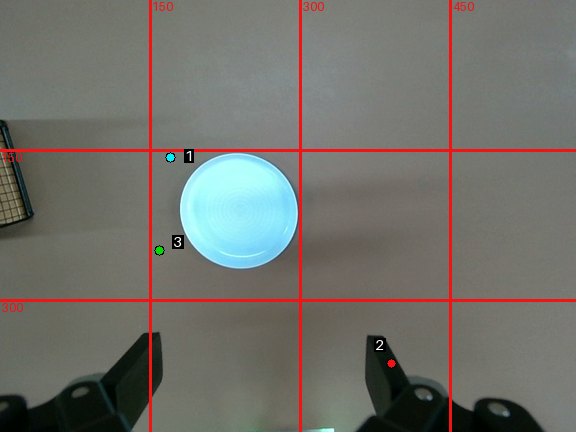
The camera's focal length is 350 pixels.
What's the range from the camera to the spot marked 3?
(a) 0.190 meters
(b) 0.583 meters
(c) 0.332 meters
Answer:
b
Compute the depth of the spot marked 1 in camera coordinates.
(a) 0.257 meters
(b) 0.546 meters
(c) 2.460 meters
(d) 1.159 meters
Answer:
b
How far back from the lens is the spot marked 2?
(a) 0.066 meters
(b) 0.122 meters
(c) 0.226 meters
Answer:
b
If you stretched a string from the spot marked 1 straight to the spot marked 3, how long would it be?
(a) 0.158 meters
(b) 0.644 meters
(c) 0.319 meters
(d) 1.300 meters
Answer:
a
